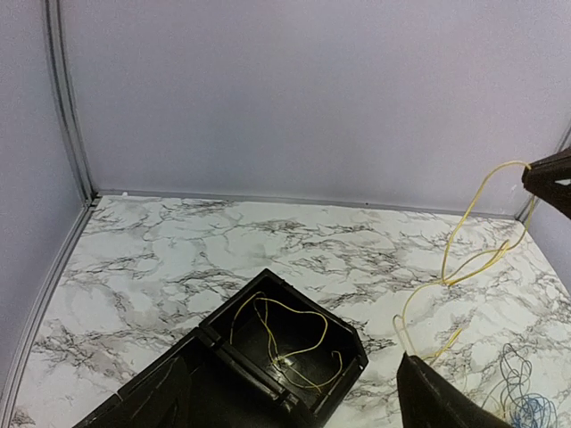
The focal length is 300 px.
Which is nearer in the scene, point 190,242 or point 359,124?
point 190,242

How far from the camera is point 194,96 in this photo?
19.42 inches

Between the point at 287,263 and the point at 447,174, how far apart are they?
440 mm

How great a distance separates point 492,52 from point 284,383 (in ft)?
2.25

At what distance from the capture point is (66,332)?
339mm

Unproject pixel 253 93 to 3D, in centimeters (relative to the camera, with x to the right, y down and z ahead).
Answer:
(-6.6, -22.5, 50.0)

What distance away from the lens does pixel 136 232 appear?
50.8 cm

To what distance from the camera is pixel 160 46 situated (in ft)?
1.39

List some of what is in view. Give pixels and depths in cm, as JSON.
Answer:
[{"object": "tray", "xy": [352, 343], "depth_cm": 34.3}]

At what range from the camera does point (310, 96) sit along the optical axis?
1.680 ft

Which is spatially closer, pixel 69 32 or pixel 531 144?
pixel 69 32

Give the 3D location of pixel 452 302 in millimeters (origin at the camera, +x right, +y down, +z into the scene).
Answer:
(293, 150, 479)

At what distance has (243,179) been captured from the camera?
0.62 m

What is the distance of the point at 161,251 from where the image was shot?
0.49 metres

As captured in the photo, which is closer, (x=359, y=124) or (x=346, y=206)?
(x=359, y=124)

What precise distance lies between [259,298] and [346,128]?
360 millimetres

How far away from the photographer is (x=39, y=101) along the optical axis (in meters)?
0.38

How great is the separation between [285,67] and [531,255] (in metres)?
0.74
